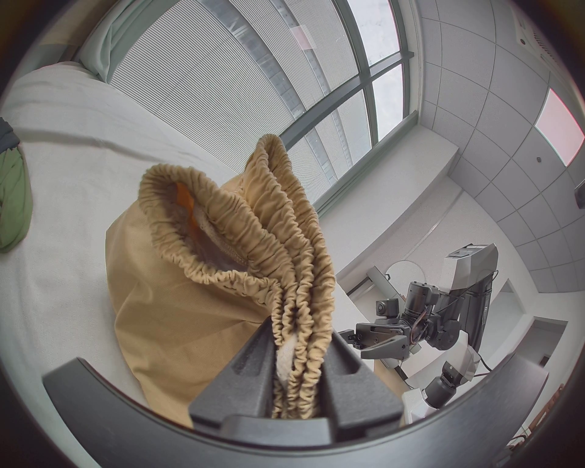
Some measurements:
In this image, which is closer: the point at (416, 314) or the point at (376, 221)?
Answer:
point at (416, 314)
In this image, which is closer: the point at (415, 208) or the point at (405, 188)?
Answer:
point at (405, 188)
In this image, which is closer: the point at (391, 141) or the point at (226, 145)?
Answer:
point at (226, 145)
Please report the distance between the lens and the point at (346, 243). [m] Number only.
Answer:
1.97
